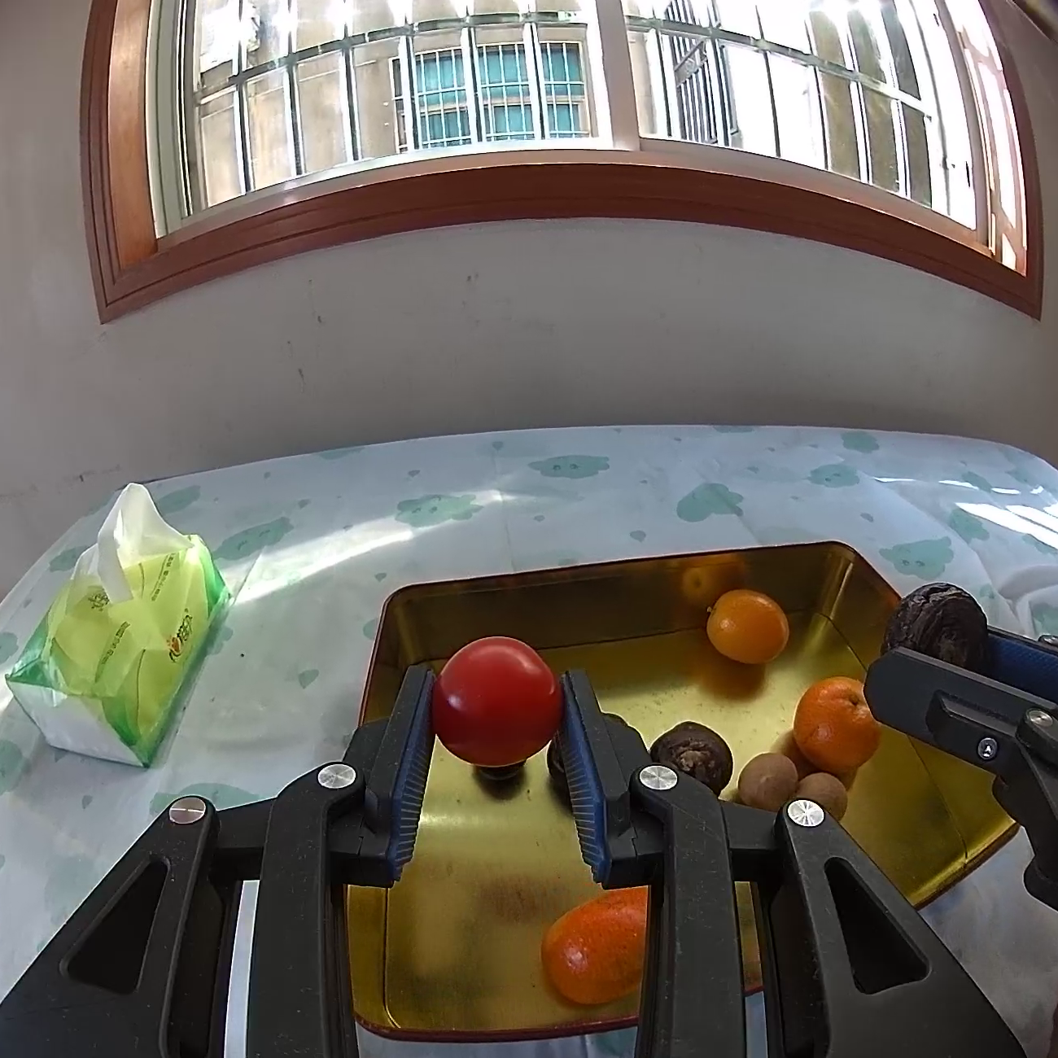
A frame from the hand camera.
- the red tomato @ (494, 696) width across (inches): 1
